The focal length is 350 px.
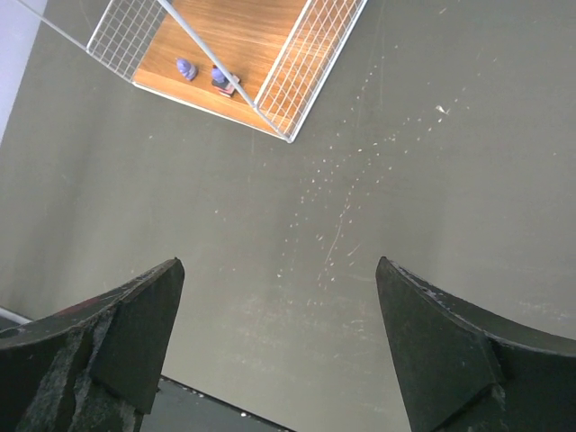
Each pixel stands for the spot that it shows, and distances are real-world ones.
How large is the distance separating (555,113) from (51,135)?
702mm

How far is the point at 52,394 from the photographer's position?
66 millimetres

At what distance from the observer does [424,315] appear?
9.9 centimetres

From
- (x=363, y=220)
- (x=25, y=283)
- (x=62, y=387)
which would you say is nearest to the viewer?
(x=62, y=387)

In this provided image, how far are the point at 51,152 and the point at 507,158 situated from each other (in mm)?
655

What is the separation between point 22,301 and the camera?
0.54 m

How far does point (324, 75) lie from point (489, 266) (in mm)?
251

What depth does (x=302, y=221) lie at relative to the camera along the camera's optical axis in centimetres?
35.9

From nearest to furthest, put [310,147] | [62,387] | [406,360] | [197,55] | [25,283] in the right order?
[62,387] < [406,360] < [310,147] < [197,55] < [25,283]

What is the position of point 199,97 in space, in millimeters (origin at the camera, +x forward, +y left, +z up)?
(447, 113, 154)

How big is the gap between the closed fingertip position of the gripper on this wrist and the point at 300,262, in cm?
20.4

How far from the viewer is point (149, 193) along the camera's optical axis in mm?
465

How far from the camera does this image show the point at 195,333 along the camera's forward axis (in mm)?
386

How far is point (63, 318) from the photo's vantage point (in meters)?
0.09

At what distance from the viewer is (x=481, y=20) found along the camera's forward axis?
0.33 m

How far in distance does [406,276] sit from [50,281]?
1.843 feet

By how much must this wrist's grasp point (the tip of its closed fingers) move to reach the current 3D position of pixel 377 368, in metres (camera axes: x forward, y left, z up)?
(0.150, -0.080, -0.108)

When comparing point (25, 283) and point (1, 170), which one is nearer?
point (25, 283)

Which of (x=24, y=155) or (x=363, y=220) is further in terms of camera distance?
(x=24, y=155)

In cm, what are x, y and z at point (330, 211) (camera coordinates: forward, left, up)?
(34.8, -4.2, 0.7)

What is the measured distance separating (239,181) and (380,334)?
8.70 inches

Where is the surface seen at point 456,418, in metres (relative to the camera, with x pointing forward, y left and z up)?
(0.081, -0.039, -0.046)

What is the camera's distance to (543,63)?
0.966ft

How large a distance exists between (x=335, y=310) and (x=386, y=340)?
5.2cm

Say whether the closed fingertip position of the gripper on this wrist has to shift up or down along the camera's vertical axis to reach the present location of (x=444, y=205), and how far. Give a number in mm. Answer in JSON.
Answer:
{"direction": "up", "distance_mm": 32}

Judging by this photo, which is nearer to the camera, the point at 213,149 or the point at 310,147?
the point at 310,147

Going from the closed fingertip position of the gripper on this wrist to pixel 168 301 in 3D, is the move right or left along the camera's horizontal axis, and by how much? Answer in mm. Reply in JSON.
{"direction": "left", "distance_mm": 41}
